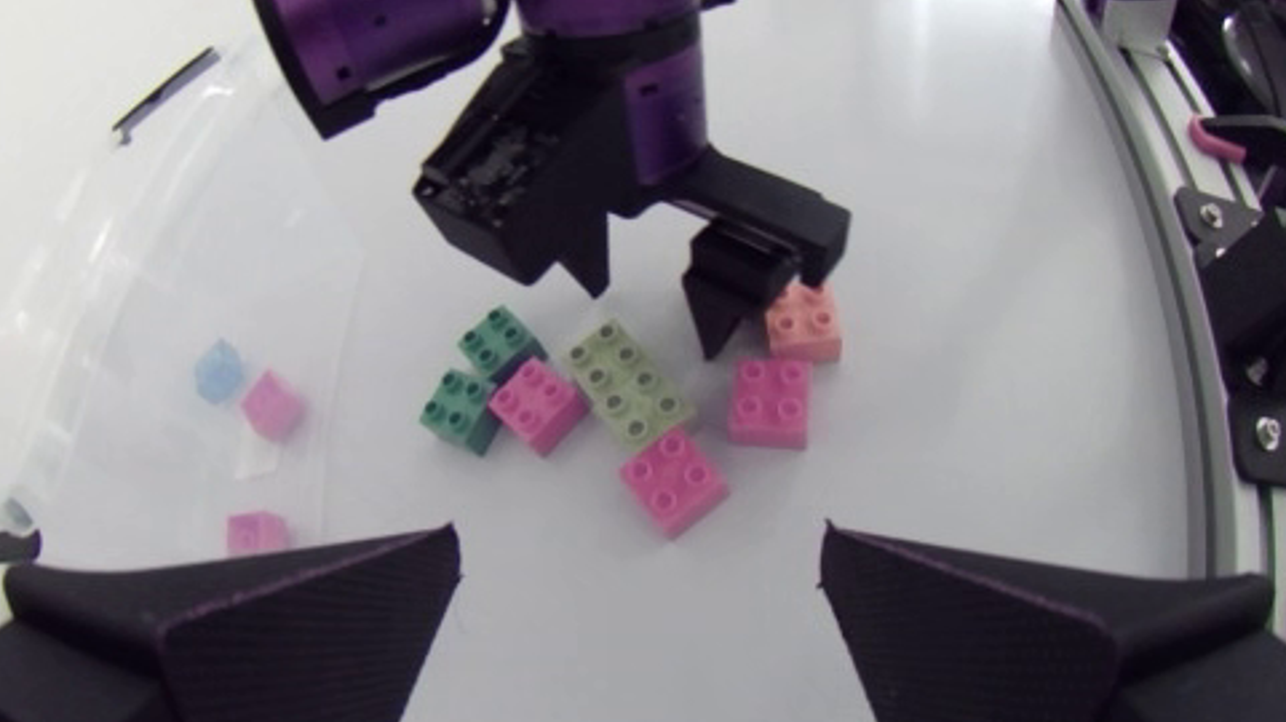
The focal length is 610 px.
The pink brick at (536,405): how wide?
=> 1.4 in
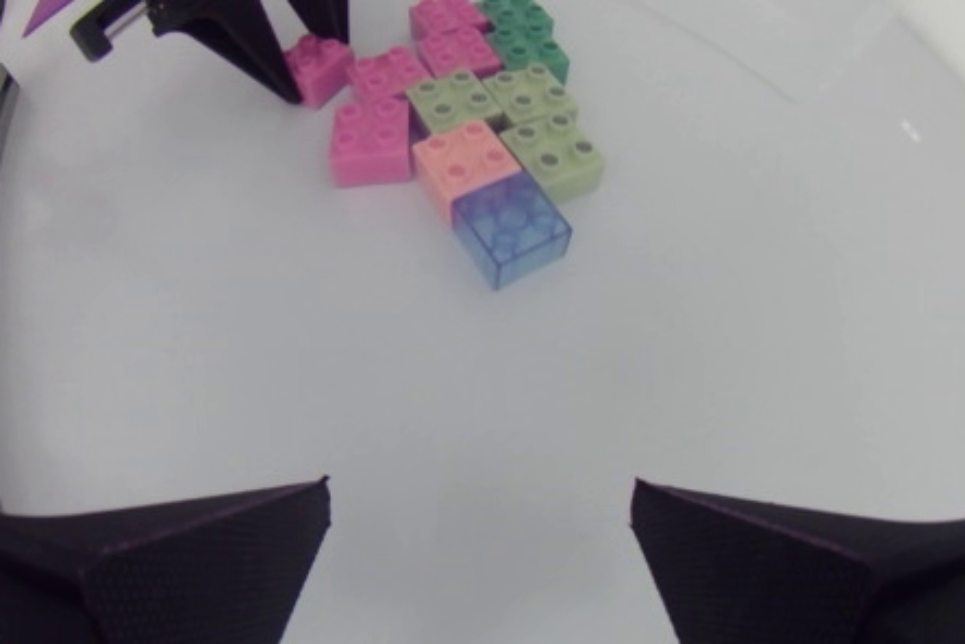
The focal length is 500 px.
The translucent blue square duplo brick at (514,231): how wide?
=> 1.3 in
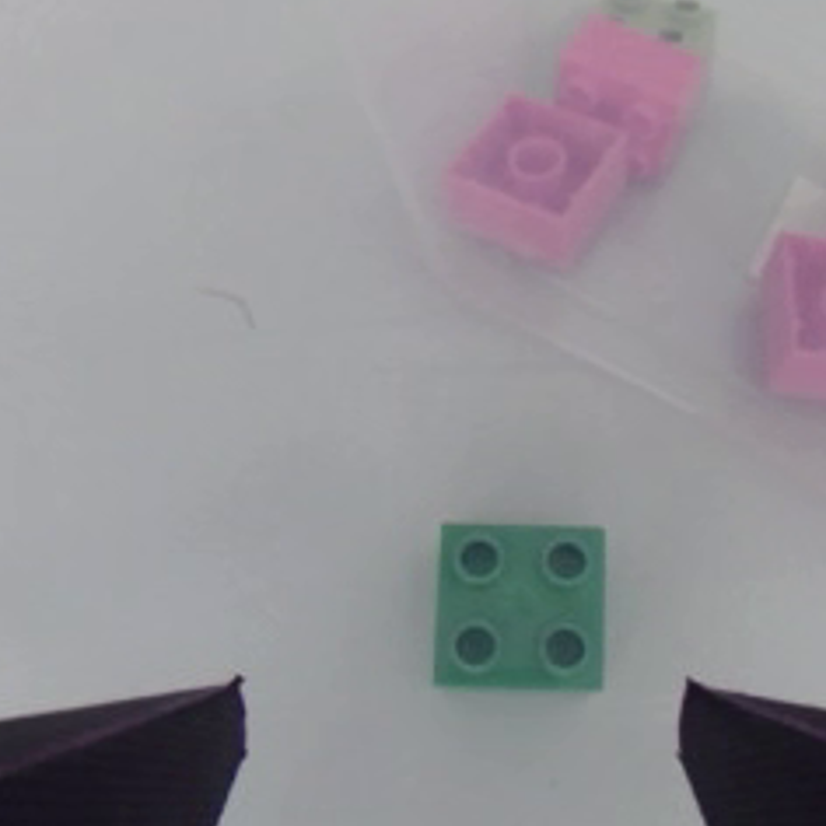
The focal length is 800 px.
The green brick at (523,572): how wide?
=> 1.2 in
